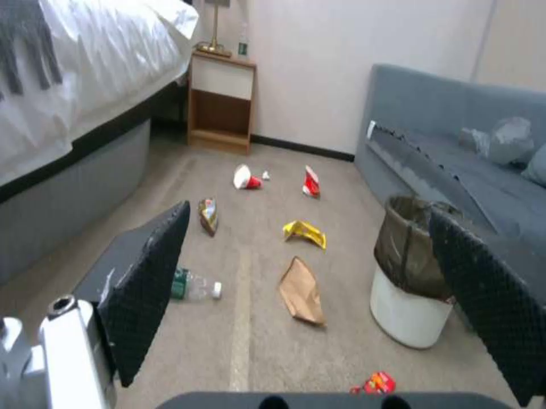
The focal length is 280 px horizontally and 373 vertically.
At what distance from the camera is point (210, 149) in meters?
1.704

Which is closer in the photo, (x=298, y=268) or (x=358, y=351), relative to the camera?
(x=358, y=351)

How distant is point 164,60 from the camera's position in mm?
1191

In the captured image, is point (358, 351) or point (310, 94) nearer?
point (358, 351)

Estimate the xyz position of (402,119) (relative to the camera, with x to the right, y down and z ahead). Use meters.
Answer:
(0.863, -0.442, 1.836)

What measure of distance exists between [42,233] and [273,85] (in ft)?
4.910

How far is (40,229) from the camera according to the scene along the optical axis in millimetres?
702

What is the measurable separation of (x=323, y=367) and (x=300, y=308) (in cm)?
13.2

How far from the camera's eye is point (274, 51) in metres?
1.835

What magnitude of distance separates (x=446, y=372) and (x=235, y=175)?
99.2cm

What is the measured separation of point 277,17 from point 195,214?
1215mm

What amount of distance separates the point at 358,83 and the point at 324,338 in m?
1.578

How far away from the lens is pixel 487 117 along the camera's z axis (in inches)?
61.67

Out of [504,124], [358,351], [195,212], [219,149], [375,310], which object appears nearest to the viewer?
[358,351]

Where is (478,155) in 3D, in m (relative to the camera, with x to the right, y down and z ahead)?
(1.029, -0.198, 1.384)

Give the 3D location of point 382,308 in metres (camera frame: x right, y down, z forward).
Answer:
(0.298, 0.205, 0.755)

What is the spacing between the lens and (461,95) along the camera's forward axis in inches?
69.70

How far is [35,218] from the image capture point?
0.680 m

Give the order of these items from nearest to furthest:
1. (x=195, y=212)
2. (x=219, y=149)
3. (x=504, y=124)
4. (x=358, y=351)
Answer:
1. (x=358, y=351)
2. (x=195, y=212)
3. (x=504, y=124)
4. (x=219, y=149)

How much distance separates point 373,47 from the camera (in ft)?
6.048

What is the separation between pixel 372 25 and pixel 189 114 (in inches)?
48.98

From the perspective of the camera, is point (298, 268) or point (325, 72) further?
point (325, 72)

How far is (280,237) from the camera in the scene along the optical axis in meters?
1.056
